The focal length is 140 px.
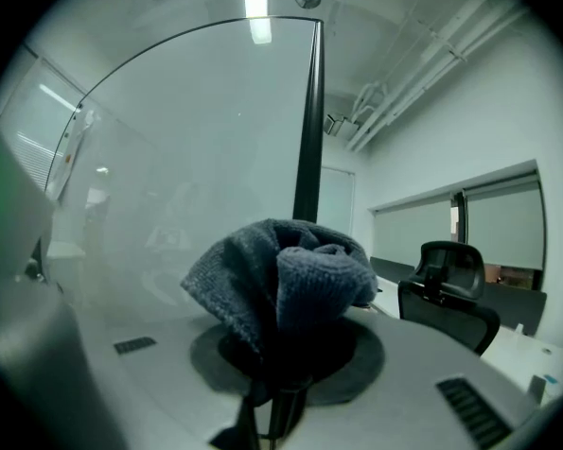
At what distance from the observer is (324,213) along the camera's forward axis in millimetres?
2160

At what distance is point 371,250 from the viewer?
2.033m

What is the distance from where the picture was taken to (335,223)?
2.141 m

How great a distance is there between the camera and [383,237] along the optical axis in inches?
70.82

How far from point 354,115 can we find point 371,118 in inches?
16.49

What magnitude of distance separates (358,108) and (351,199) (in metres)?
1.447

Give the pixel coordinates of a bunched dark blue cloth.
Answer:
(284, 271)

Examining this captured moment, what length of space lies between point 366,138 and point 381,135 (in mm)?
368

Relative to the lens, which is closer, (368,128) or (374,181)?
(368,128)

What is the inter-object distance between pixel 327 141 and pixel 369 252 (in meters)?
2.050

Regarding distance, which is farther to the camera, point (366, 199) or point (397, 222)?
point (366, 199)

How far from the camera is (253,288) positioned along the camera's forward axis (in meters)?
0.066

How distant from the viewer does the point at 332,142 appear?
2.264 meters

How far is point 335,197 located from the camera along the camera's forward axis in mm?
2174

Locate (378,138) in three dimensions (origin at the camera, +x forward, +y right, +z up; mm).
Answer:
(1917, 1634, 1487)

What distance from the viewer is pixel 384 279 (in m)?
1.534

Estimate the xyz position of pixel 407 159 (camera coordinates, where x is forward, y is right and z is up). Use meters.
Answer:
(1.340, 1.569, 0.844)

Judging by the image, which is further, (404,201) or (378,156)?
(378,156)
